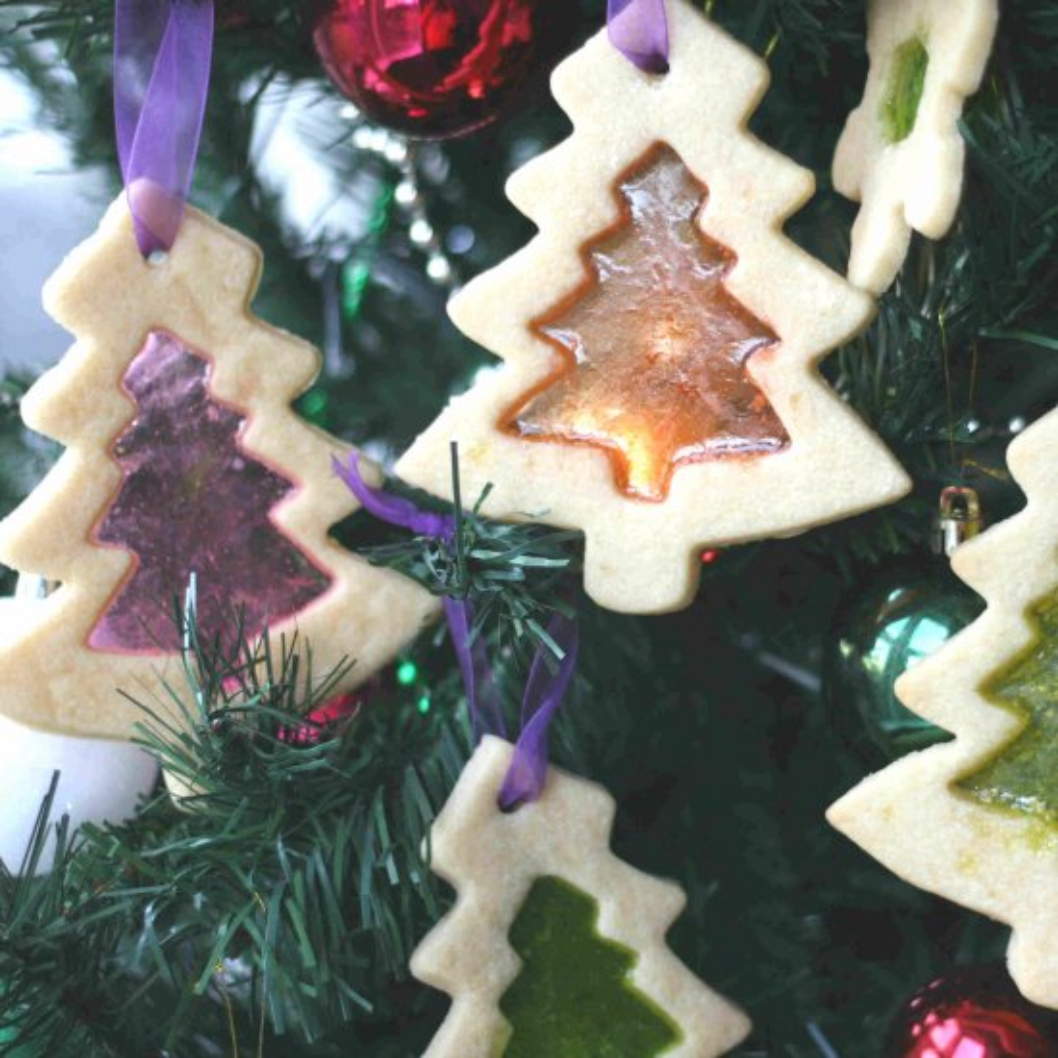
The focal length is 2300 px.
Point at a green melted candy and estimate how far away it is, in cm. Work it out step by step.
Pixel: (905, 89)
Endpoints: (893, 141), (916, 37)
Size in the image = sqrt((916 - 893)^2 + (141 - 37)^2) = 107 px
Actual size ≈ 1.7 cm
Distance from the camera = focal length * actual size / size in the image = 2300 * 1.7 / 107 = 36.5 cm
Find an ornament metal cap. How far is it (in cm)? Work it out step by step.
Pixel: (957, 518)
Endpoints: (945, 554), (968, 487)
Size in the image = sqrt((968 - 945)^2 + (554 - 487)^2) = 71 px
Actual size ≈ 1.1 cm
Distance from the camera = focal length * actual size / size in the image = 2300 * 1.1 / 71 = 35.6 cm
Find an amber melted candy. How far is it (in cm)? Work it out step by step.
Pixel: (653, 343)
Endpoints: (649, 497), (660, 147)
Size in the image = sqrt((660 - 649)^2 + (497 - 147)^2) = 350 px
Actual size ≈ 5.5 cm
Distance from the camera = focal length * actual size / size in the image = 2300 * 5.5 / 350 = 36.1 cm
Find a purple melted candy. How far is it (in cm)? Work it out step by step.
Pixel: (193, 516)
Endpoints: (162, 331), (227, 647)
Size in the image = sqrt((227 - 162)^2 + (647 - 331)^2) = 323 px
Actual size ≈ 5.1 cm
Distance from the camera = focal length * actual size / size in the image = 2300 * 5.1 / 323 = 36.3 cm
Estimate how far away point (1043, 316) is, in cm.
36.6
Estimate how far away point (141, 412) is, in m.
0.362
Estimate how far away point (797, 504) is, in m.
0.351
